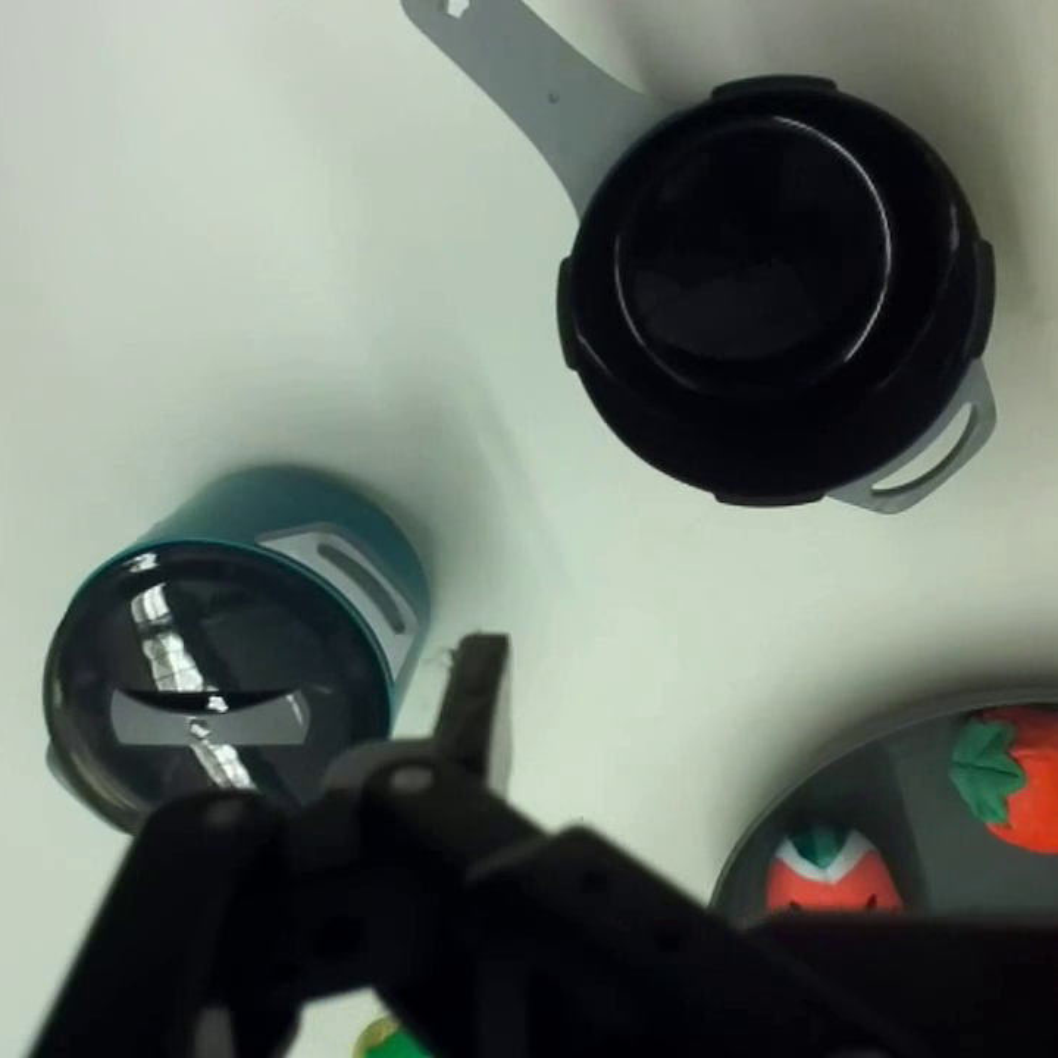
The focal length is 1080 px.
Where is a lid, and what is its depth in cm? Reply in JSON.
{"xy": [213, 685], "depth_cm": 34.6}
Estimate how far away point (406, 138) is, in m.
0.364
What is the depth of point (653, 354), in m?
0.360
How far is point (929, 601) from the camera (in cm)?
41.5
